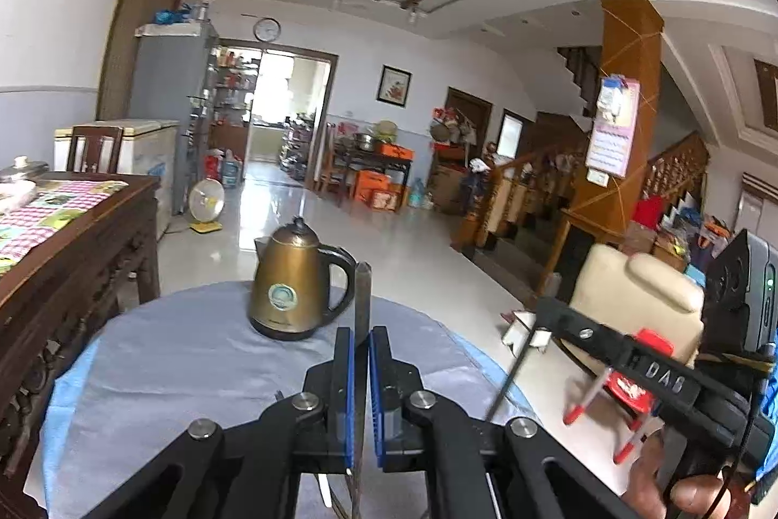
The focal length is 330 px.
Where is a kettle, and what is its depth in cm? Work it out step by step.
Location: (297, 291)
Endpoints: (295, 340), (310, 228)
Size in pixels = √((310 - 295)² + (340 - 228)²) = 113 px
Physical size ≈ 22.6 cm
Depth = focal length × physical size / size in pixels = 330 × 22.6 / 113 = 66.0 cm
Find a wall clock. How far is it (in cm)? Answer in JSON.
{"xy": [267, 29], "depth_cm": 370.1}
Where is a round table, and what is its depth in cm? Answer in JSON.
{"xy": [184, 366], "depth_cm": 49.9}
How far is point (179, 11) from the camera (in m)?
2.124
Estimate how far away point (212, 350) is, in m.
0.558
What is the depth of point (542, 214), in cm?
341.6
